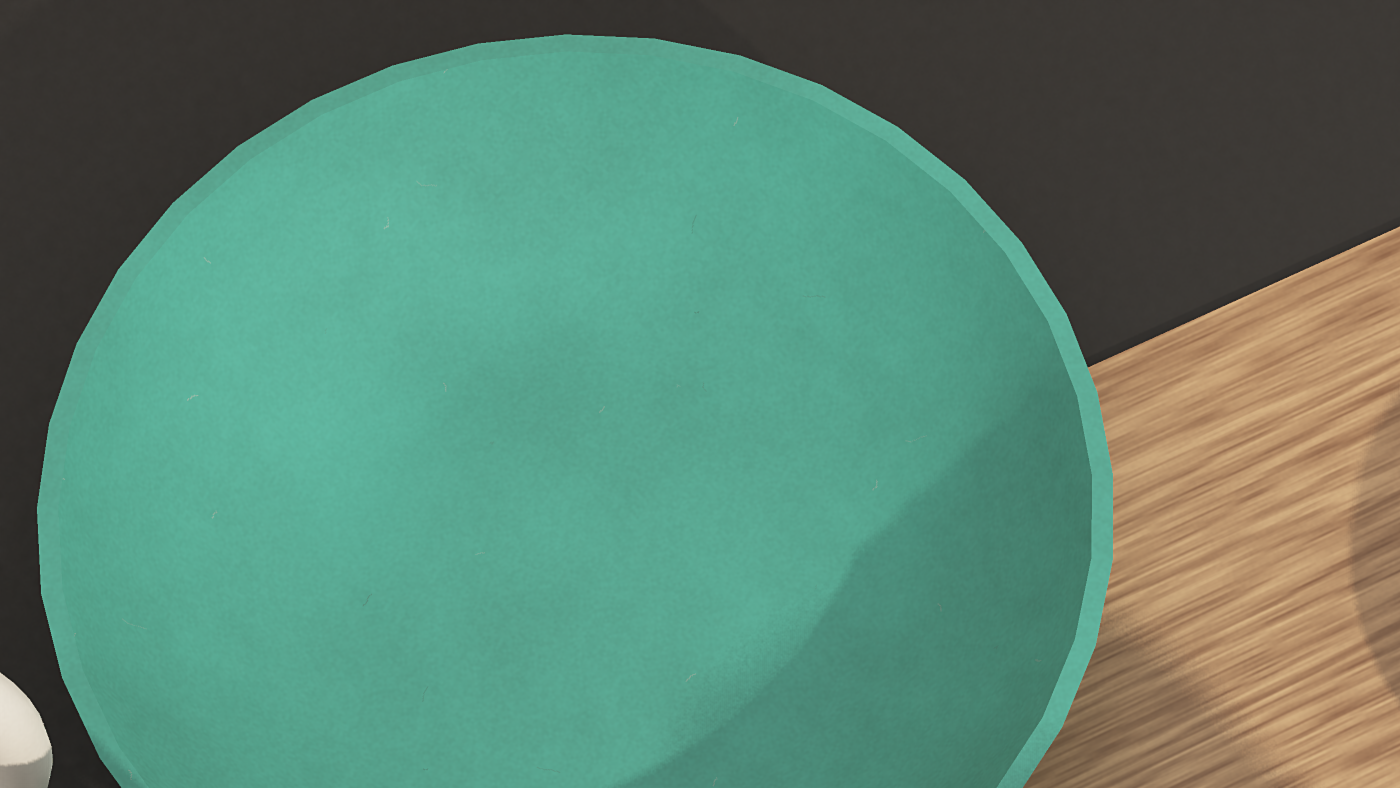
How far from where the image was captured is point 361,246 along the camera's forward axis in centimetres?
58.2

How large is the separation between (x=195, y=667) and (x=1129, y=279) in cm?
15.7

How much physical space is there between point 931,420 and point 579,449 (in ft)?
0.174

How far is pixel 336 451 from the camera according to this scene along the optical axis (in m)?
0.578

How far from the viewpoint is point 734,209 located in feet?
1.917

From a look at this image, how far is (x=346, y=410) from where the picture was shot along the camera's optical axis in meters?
0.580

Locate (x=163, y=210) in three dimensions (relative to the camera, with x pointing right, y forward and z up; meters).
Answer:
(-0.084, 0.604, 0.029)

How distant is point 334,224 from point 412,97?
0.023m

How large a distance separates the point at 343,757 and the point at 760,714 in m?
0.061

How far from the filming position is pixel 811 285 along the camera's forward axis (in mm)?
582

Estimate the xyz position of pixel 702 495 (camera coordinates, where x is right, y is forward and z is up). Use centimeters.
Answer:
(0.0, 57.5, -1.5)

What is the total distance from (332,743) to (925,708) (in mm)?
86

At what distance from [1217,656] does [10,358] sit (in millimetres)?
189

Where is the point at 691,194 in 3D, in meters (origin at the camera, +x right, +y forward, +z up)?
(-0.001, 0.585, 0.030)

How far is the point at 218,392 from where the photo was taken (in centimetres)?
57.1

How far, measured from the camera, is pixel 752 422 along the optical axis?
581 millimetres

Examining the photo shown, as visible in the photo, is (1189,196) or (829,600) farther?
(1189,196)

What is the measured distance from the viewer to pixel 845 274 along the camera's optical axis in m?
0.580

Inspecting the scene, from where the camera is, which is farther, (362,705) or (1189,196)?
(1189,196)

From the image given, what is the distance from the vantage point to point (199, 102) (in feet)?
2.009
